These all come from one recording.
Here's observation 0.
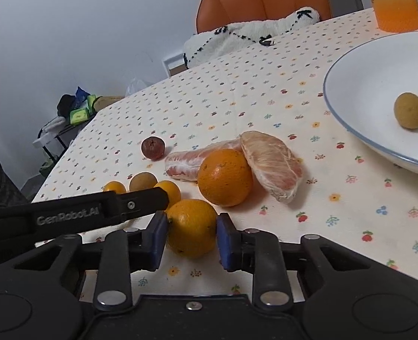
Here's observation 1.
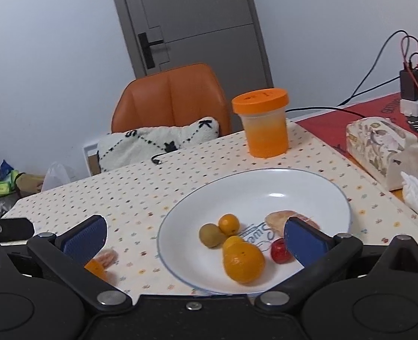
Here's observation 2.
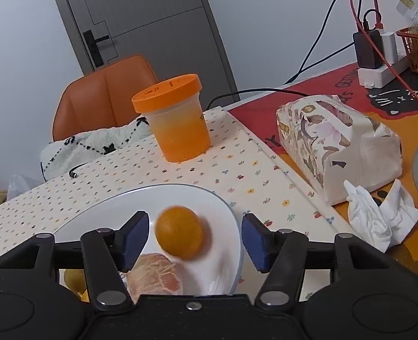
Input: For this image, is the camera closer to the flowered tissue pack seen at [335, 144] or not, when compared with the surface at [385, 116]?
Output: yep
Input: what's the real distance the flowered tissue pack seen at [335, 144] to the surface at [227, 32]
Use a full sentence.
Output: In the real scene, the flowered tissue pack seen at [335, 144] and the surface at [227, 32] are separated by 1514 millimetres, point to point.
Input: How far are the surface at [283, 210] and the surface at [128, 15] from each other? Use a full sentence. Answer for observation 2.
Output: The real-world distance between the surface at [283, 210] and the surface at [128, 15] is approximately 1601 millimetres.
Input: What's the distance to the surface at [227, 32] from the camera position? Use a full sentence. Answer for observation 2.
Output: The distance between the lens and the surface at [227, 32] is 1502 millimetres.
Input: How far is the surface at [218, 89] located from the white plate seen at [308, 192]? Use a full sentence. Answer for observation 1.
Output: distance from the surface at [218, 89] to the white plate seen at [308, 192] is roughly 676 millimetres
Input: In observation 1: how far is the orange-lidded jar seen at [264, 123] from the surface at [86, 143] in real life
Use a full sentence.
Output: From the surface at [86, 143] to the orange-lidded jar seen at [264, 123] it is 1570 millimetres.
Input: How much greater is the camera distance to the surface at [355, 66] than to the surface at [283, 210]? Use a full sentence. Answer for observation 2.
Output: The surface at [355, 66] is more remote from the camera than the surface at [283, 210] by 301 millimetres.
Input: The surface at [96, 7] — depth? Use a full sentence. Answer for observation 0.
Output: The camera sees the surface at [96, 7] at a depth of 1436 millimetres.
